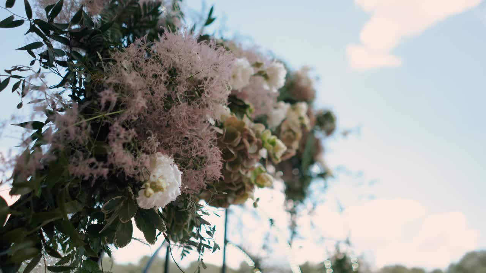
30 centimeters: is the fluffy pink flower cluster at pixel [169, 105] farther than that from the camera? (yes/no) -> yes
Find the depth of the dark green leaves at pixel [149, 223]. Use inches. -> 22
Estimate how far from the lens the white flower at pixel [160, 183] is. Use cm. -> 51
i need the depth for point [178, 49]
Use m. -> 0.57
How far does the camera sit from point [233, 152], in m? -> 0.69
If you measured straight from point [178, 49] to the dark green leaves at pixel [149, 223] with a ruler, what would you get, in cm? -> 23
